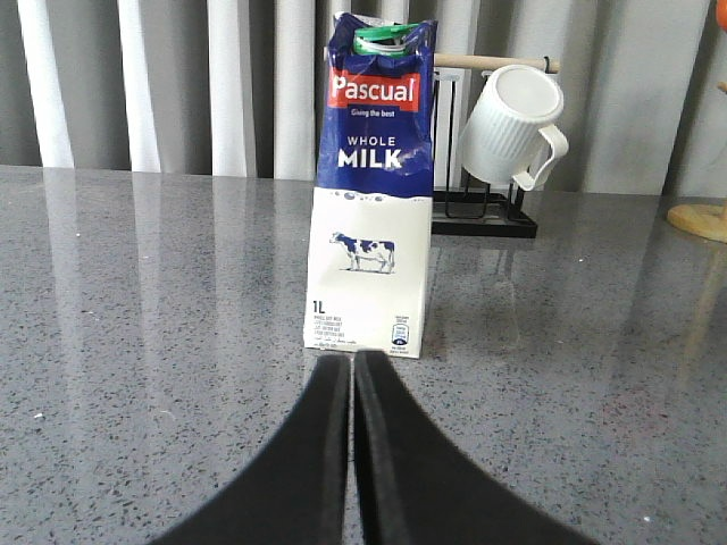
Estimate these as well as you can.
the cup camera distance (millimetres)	526
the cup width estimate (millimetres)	97
